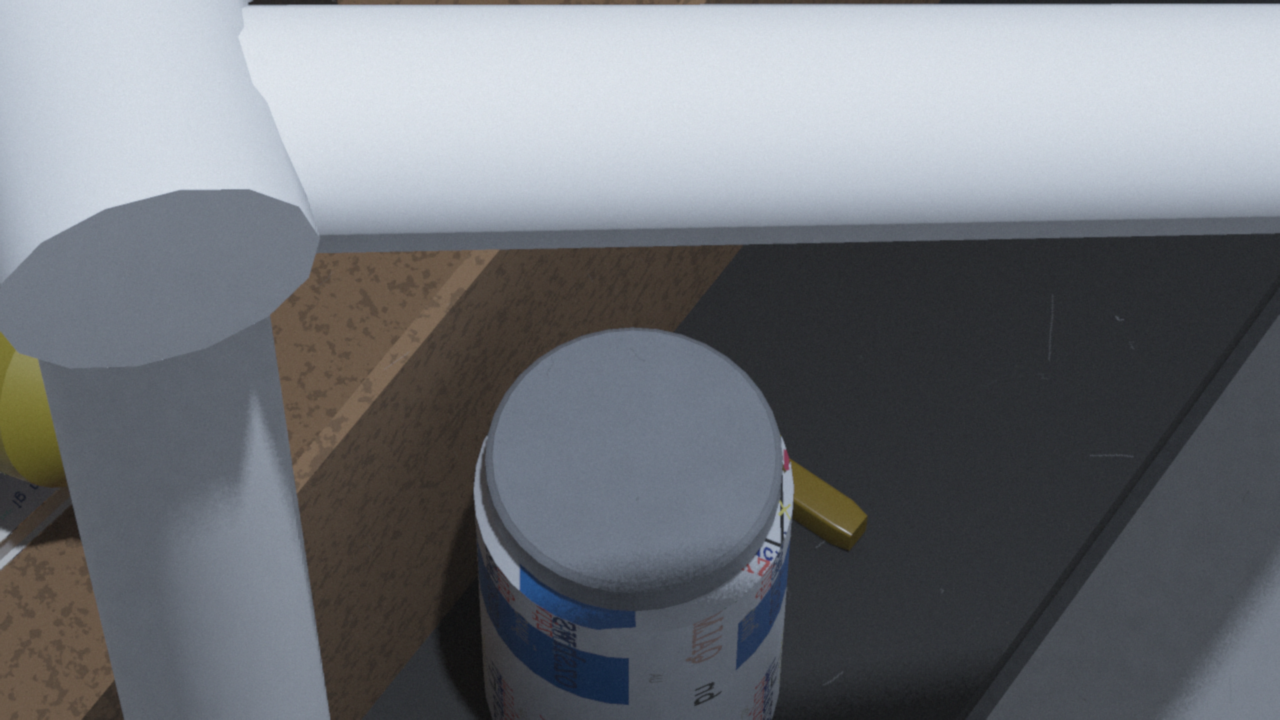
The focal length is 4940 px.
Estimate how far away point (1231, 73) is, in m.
0.957
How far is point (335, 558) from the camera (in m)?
1.318
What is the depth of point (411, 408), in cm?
130.5
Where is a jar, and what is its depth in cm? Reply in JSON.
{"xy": [633, 536], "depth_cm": 128.7}
